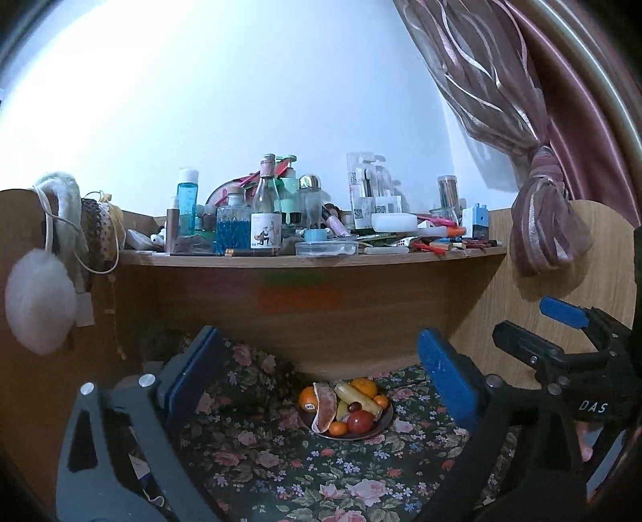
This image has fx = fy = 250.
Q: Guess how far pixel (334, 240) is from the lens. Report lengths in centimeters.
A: 40 cm
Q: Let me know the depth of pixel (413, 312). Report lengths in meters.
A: 0.62 m
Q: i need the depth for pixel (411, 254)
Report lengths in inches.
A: 15 in
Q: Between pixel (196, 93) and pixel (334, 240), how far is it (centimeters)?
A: 56 cm
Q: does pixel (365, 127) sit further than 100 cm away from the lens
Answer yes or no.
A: No
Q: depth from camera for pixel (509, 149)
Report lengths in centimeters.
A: 34 cm
